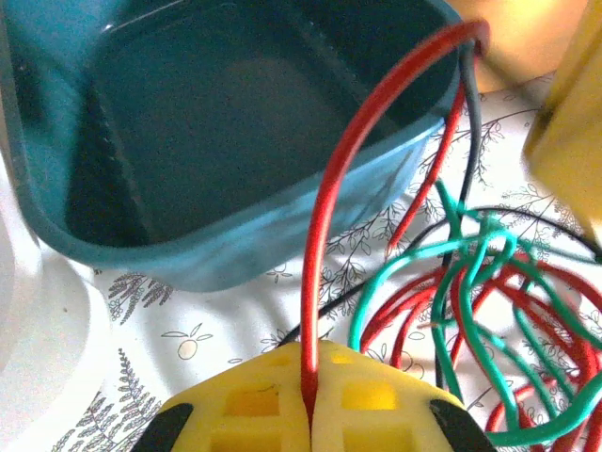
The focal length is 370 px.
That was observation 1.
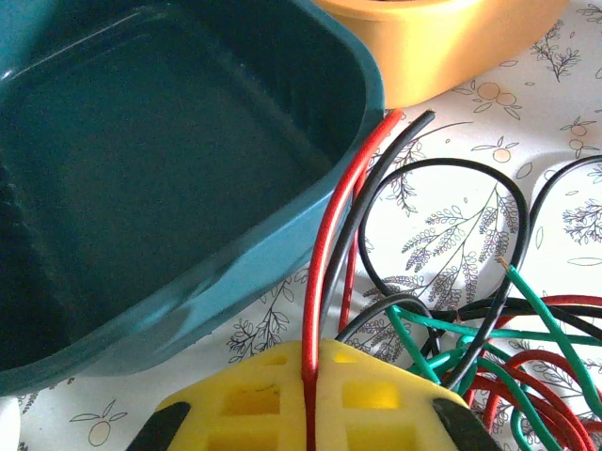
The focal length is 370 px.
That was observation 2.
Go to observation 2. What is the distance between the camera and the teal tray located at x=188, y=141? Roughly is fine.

around 0.20 m

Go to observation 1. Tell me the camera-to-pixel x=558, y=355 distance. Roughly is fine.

around 0.14 m

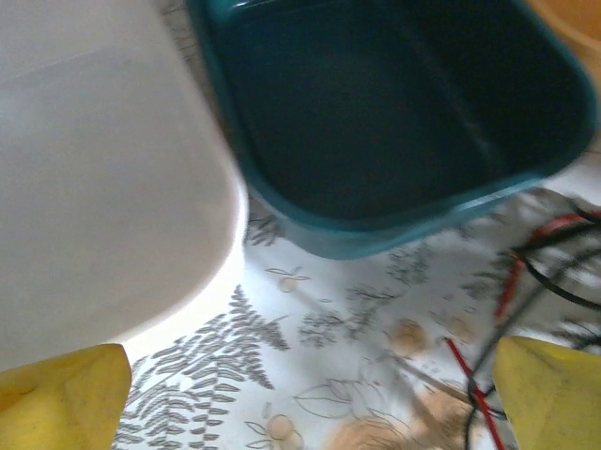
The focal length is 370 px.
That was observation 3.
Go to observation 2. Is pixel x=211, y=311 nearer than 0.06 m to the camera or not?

no

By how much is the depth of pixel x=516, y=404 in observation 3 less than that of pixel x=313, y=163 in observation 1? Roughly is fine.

0.10 m

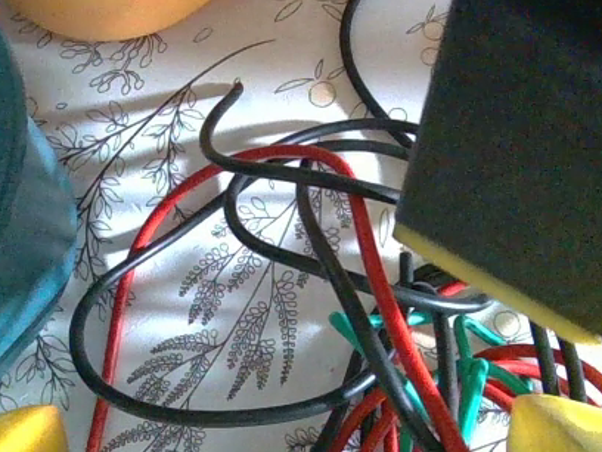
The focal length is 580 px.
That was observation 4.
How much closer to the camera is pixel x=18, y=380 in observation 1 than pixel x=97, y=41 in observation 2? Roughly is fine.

0.14 m

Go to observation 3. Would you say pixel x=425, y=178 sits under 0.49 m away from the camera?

yes

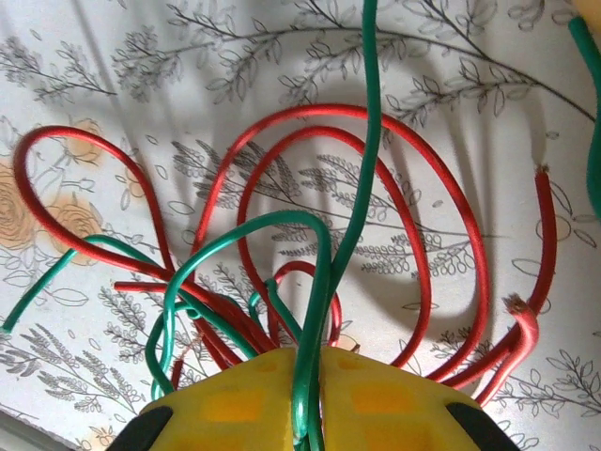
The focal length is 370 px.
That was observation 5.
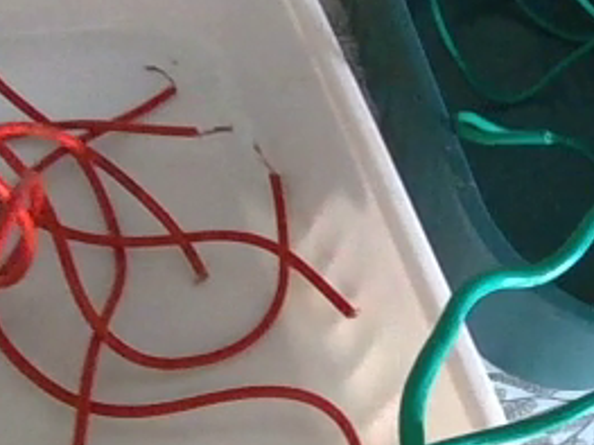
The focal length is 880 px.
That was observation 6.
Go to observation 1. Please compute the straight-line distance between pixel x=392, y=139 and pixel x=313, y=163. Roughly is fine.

around 0.08 m

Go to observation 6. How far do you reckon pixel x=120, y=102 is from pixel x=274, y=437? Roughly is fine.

around 0.12 m

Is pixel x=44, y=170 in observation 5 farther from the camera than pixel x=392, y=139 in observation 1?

yes

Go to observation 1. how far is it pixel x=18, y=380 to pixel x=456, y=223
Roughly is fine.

around 0.15 m

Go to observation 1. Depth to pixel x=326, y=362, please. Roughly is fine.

around 0.08 m

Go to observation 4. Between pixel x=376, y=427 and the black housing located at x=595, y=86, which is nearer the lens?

the black housing located at x=595, y=86

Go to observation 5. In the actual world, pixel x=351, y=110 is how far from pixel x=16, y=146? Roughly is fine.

around 0.14 m

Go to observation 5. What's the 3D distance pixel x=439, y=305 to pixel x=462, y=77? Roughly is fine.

around 0.07 m

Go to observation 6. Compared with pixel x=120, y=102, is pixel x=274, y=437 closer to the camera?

yes

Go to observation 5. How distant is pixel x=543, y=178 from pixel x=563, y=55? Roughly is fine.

around 0.03 m

